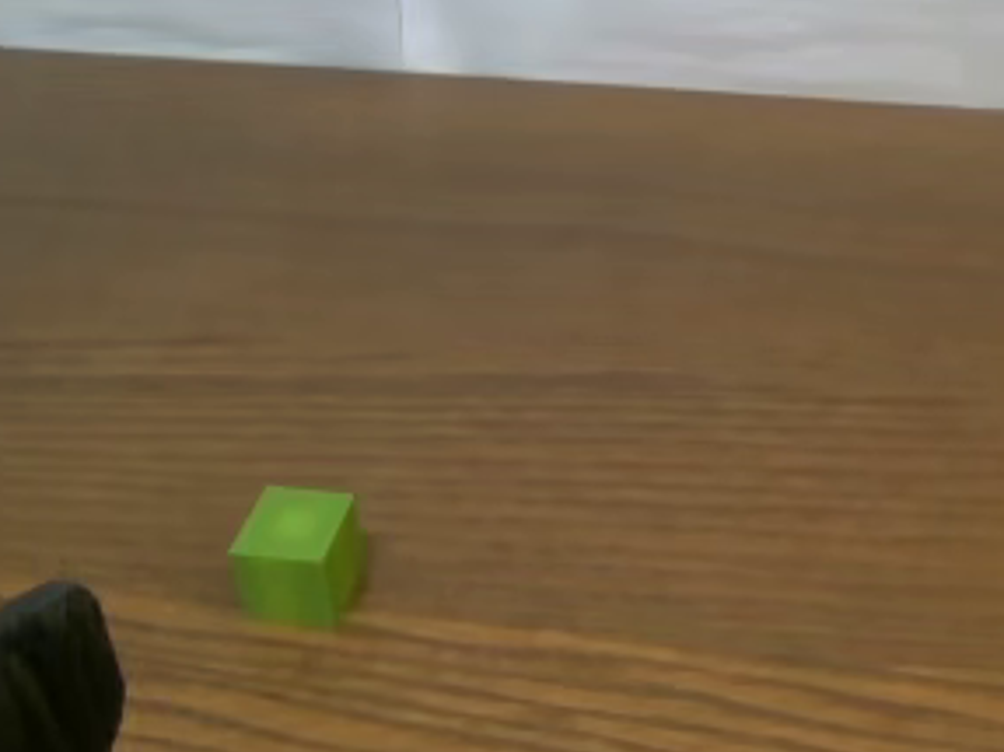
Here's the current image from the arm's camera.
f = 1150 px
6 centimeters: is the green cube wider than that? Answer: Nope.
